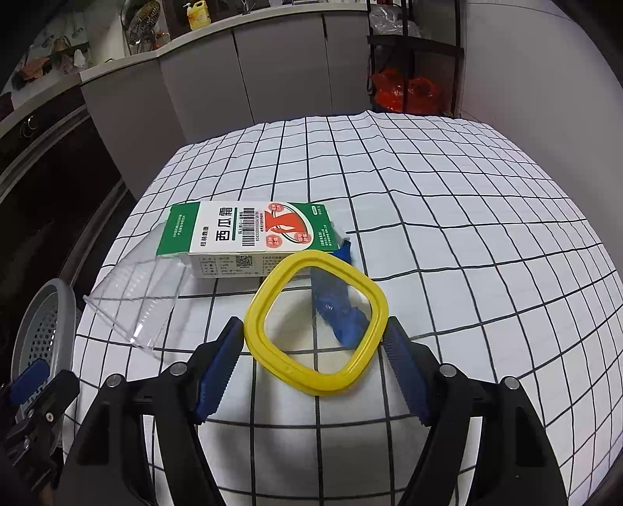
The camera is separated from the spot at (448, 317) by 13.9 centimetres.
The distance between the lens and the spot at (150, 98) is 60.1 centimetres.
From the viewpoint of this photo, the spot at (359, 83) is 77.4 centimetres away.
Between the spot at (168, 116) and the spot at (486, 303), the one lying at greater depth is the spot at (168, 116).
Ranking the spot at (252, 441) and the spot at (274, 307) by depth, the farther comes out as the spot at (274, 307).
